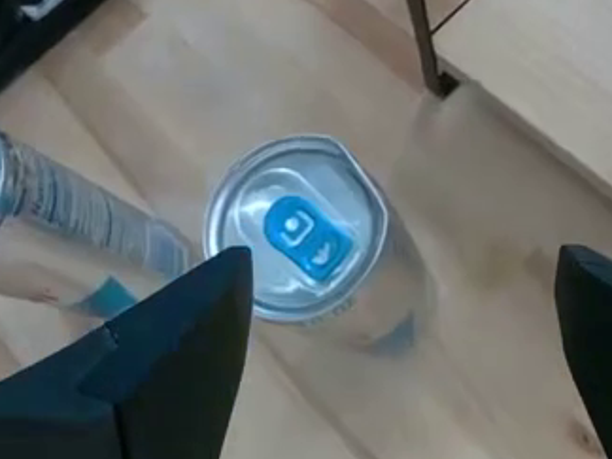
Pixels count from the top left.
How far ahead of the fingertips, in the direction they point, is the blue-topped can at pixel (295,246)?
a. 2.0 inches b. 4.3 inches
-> a
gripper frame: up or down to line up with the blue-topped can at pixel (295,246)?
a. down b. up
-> a
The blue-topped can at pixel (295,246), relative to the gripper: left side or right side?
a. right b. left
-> b
